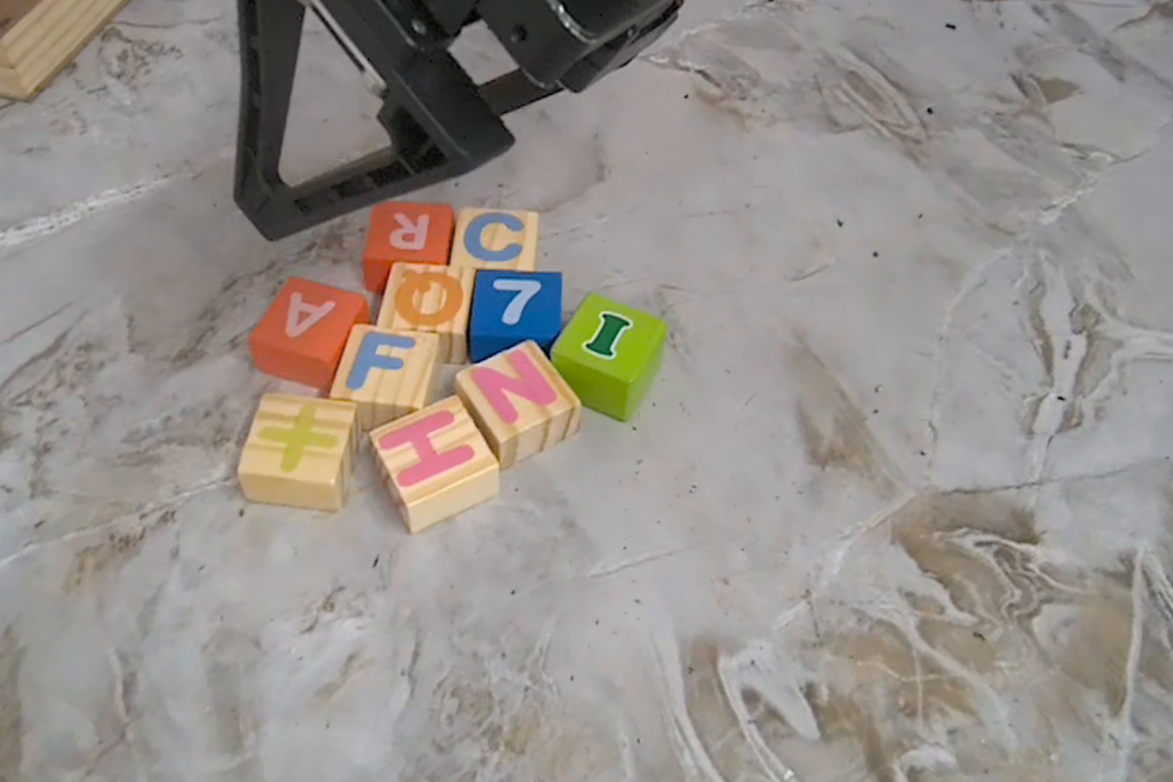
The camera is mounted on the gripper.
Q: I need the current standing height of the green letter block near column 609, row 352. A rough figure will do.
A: 2 cm
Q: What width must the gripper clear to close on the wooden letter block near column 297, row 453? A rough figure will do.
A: 3 cm
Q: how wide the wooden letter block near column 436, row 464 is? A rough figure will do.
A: 3 cm
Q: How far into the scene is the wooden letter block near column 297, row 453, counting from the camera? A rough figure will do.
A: 27 cm
